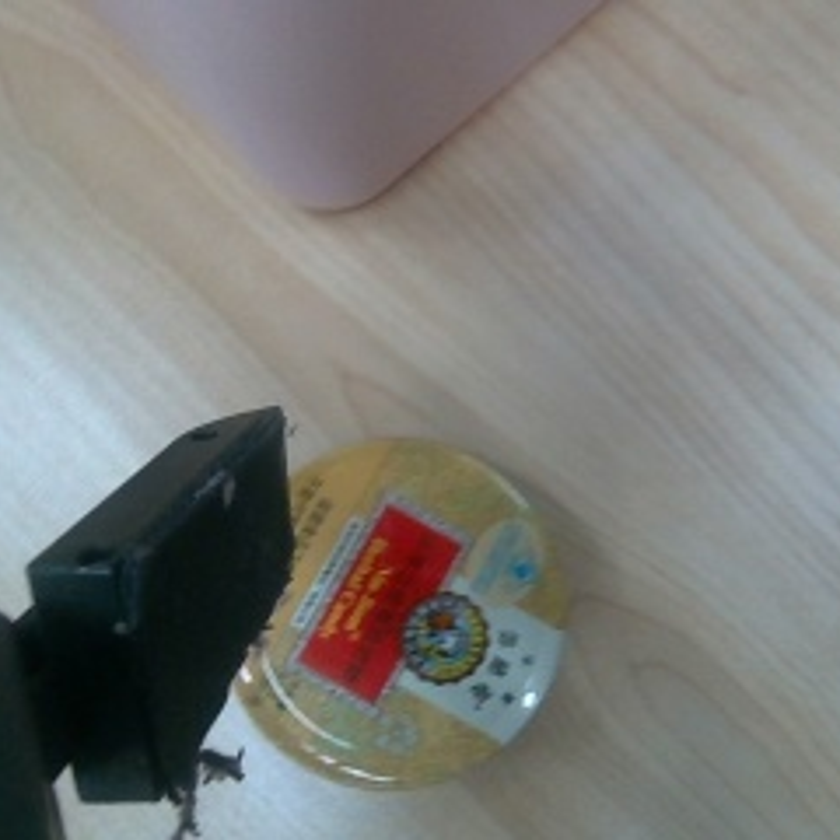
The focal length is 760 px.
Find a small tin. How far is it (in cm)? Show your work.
Position in the image: (400, 614)
Edges: (367, 784), (457, 453)
Span in the image = sqrt((457 - 367)^2 + (784 - 453)^2) = 343 px
Real span ≈ 6.7 cm
Depth = focal length * real span / span in the image = 760 * 6.7 / 343 = 14.8 cm
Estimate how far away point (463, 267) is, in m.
0.190
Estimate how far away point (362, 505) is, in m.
0.156
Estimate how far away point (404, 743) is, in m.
0.149
